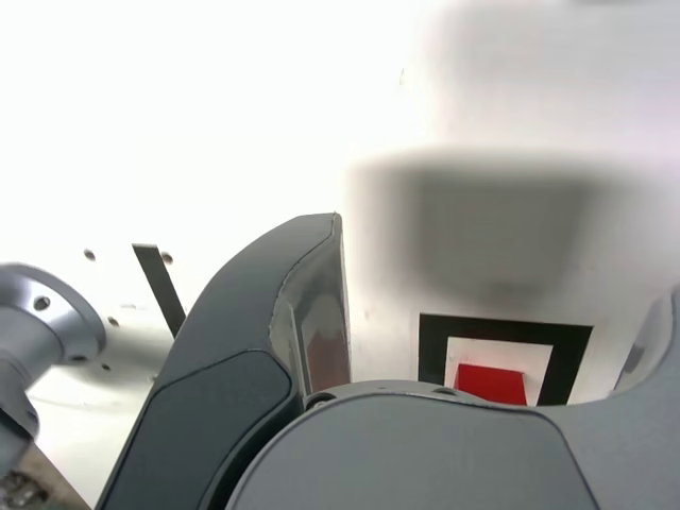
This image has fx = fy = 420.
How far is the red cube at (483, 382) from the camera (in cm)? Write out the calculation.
Actual span ≈ 4.2 cm
Opposite edges: (455, 378), (524, 389)
Apparent span = √((524 - 455)² + (389 - 378)²) = 70 px
Distance = focal length · actual span / apparent span = 420 · 4.2 / 70 = 25.2 cm
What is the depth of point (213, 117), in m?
0.213
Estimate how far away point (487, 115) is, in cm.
18.3
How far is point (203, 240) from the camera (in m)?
0.262
